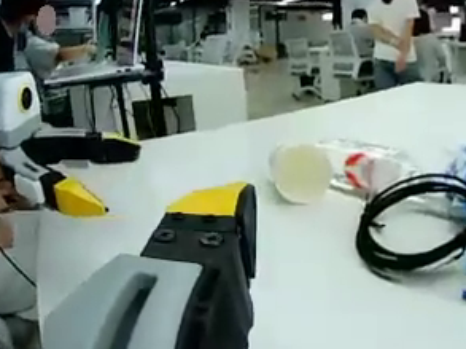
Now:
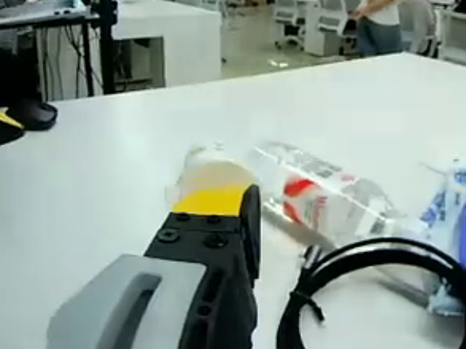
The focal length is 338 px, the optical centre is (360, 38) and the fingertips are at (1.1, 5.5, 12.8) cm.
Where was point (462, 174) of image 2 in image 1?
out of view
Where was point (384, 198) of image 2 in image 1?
[412, 158]
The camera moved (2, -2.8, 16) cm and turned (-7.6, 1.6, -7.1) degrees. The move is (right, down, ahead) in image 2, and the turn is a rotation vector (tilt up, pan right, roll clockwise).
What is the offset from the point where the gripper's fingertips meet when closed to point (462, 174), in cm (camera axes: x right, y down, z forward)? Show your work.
Same point in image 1: out of view, so can't triangulate
Estimated depth ≈ 33.9 cm
Right of the camera ≈ 11.1 cm
Down from the camera ≈ 15.0 cm
From the fingertips = (right, down, depth) - fingertips = (11.1, 15.0, 33.9) - (1.1, 5.5, 12.8) = (10.0, 9.5, 21.1) cm
Between the fingers? no
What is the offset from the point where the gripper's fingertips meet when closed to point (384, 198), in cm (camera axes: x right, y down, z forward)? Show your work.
Same point in image 1: (412, 158)
Lens distortion: significant, but it mostly cancels in the depth
With the camera's turn undone = (412, 158) rotated by (7.6, -1.6, 7.1) degrees = (389, 114)
Disparity in y = 114 - 198 = -84 px
Pixels from centre = 114 - 38 = 76 px
Depth = (focal length * move down - pixels from centre * move ahead) / disparity = (338 * (-2.8) - 76 * 16) / (-84) = (-946.4 - 1216) / (-84) = -2162.4 / (-84) = 25.7 cm
Right of the camera ≈ 1.9 cm
Down from the camera ≈ 13.2 cm
From the fingertips = (right, down, depth) - fingertips = (1.9, 13.2, 25.7) - (1.1, 5.5, 12.8) = (0.8, 7.7, 12.9) cm
Between the fingers? no
